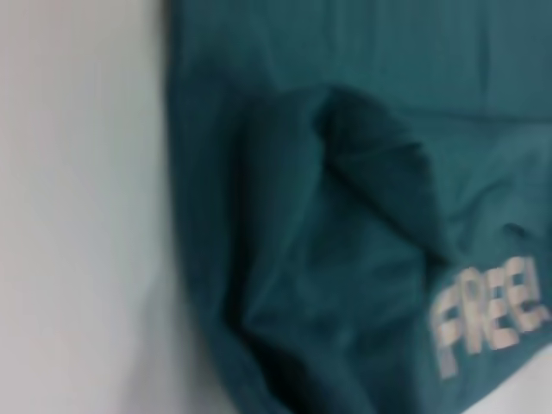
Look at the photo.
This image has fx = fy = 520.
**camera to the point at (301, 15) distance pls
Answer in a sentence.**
It's roughly 26.3 cm from the lens.

